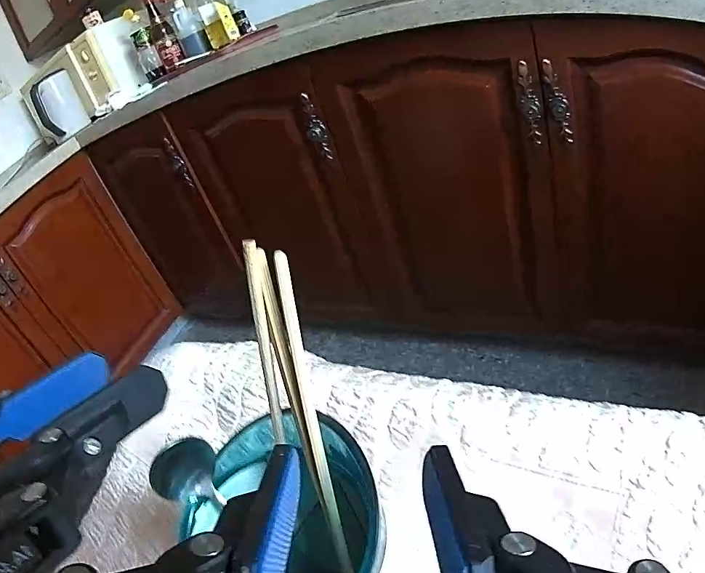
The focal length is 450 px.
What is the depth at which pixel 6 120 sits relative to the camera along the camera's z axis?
125.1cm

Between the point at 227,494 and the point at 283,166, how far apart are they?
0.790m

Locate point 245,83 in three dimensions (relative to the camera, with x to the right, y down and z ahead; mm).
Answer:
(-208, -407, 808)

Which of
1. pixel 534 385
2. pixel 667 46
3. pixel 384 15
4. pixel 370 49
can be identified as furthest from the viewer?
pixel 534 385

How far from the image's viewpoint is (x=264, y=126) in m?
0.869

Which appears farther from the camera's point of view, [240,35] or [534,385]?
[240,35]

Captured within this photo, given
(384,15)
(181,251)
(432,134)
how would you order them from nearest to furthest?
1. (384,15)
2. (432,134)
3. (181,251)

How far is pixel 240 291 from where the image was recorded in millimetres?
1274

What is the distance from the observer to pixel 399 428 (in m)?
0.305

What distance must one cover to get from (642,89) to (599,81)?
0.230 ft

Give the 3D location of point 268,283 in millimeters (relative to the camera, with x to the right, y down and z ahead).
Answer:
(-37, -1, 199)

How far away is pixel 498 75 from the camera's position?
635 mm

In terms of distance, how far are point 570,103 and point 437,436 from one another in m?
0.583

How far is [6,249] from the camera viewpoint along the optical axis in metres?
0.912

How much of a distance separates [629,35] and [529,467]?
0.619 m

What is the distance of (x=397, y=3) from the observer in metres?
0.601

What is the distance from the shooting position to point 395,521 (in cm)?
28.3

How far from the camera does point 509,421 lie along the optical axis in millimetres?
272

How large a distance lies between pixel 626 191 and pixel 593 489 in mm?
605

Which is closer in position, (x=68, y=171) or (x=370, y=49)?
(x=370, y=49)

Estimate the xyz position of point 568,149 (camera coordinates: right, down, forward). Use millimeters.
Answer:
(353, -236, 659)

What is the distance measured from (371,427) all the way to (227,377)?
0.497 ft

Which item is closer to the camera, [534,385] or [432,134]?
[432,134]
